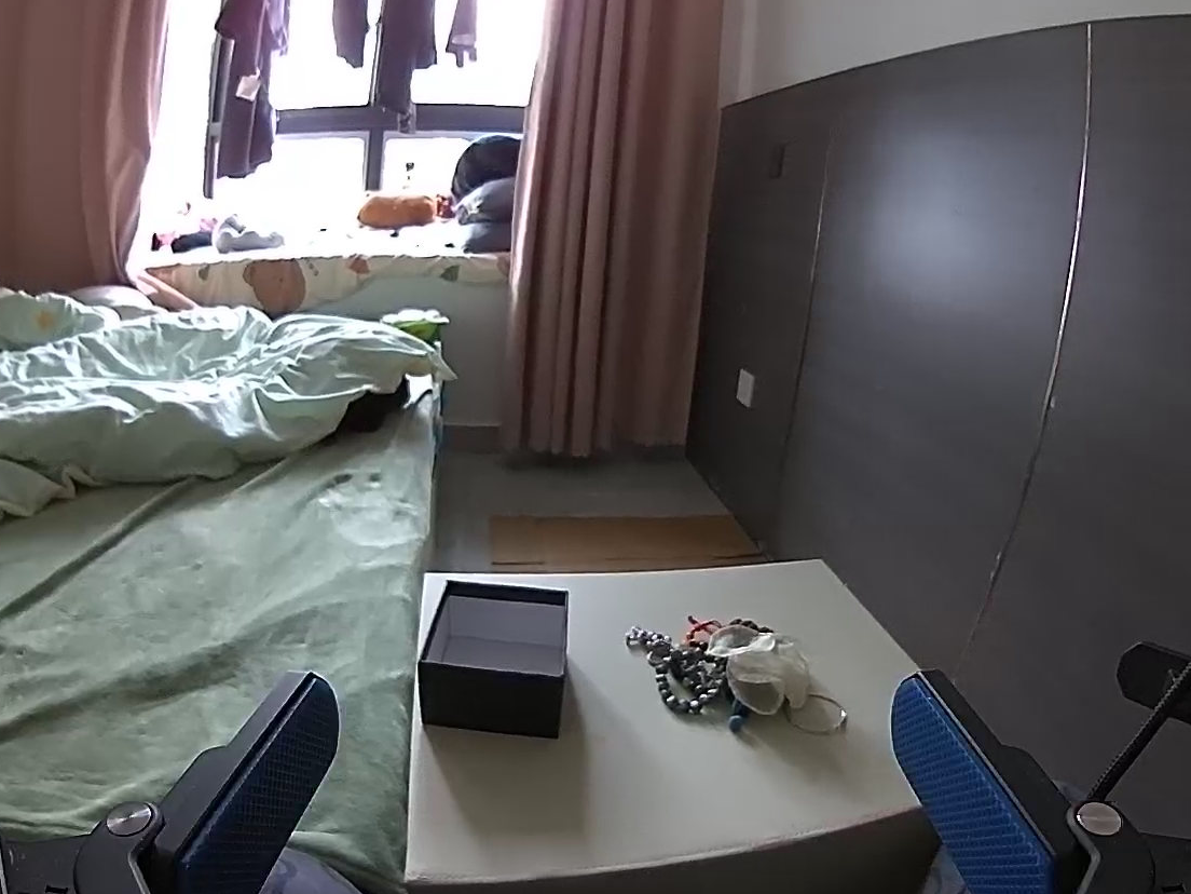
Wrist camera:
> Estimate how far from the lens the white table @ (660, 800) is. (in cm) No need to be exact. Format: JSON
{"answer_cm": 41}
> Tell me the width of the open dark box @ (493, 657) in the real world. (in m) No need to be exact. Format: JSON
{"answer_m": 0.11}
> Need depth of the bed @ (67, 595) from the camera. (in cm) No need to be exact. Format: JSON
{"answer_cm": 51}
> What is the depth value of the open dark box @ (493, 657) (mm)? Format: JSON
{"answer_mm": 468}
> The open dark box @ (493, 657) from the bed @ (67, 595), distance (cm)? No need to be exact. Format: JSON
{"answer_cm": 47}
